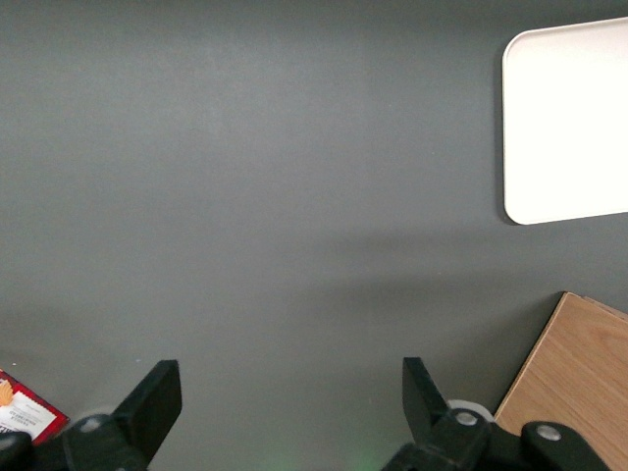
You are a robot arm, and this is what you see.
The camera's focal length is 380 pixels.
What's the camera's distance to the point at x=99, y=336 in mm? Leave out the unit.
608
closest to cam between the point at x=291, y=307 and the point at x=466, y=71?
point at x=466, y=71
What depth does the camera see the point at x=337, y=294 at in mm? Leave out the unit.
594
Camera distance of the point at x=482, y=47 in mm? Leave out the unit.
510
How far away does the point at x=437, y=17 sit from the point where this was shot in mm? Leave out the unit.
500
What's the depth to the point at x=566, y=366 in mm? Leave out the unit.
542
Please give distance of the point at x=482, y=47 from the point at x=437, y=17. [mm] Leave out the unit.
74
